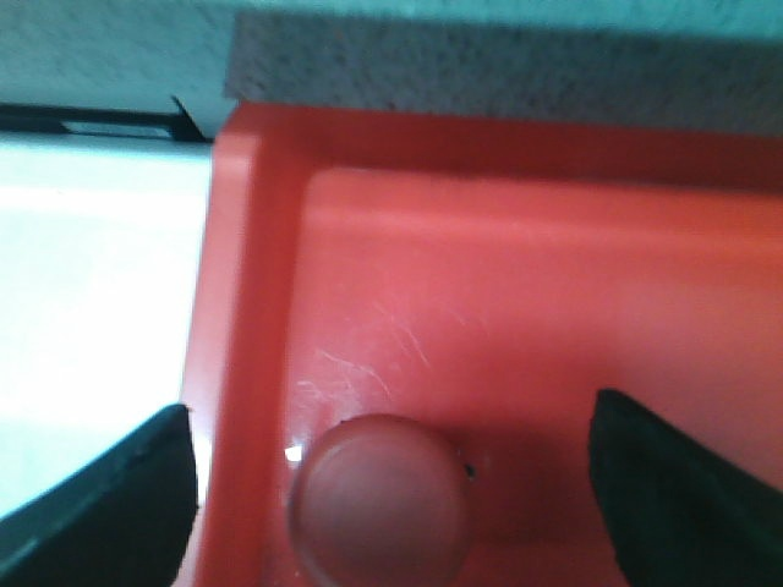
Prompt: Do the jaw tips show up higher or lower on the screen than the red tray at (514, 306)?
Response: lower

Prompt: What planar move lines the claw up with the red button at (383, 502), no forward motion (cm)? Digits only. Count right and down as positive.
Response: -0.4, 1.3

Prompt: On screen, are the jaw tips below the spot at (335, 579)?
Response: no

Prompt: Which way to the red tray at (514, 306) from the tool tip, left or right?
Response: right

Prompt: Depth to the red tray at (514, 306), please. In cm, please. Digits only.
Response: 20.7

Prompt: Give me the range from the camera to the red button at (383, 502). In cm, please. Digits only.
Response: 12.0

